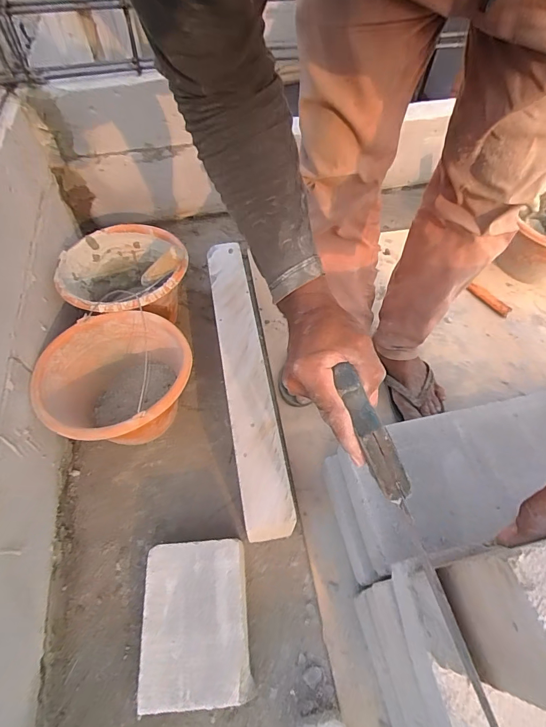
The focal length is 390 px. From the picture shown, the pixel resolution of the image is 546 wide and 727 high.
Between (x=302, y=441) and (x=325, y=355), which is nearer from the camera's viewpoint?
(x=325, y=355)

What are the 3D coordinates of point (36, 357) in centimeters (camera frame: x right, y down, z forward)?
(-42.3, -1.0, 69.7)

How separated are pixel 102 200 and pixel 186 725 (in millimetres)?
1115

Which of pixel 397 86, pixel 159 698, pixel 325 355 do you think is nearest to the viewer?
pixel 325 355

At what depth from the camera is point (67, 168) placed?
36.98 inches

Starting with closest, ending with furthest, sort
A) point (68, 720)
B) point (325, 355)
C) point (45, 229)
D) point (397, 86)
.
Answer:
point (325, 355) < point (397, 86) < point (68, 720) < point (45, 229)

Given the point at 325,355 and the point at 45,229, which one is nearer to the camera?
the point at 325,355

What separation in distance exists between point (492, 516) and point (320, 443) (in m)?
0.305

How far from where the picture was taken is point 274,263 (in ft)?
1.161

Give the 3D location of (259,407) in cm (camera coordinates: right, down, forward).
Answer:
(-2.2, 7.4, 66.0)

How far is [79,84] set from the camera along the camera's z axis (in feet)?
2.767

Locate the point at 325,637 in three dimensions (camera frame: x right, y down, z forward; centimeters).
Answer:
(8.2, 42.9, 61.2)

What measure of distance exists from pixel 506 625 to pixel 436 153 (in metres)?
1.218

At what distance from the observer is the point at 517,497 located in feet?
1.877

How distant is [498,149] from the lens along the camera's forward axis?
1.505 feet

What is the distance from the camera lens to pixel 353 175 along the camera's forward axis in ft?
1.681

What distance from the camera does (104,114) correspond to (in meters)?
0.873

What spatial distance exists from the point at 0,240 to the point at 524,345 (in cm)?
108.5

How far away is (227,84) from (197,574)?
0.616 meters

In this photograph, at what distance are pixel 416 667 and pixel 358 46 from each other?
62.8 cm

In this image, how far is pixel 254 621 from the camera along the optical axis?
629 millimetres

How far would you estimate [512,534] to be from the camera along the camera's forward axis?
0.253m
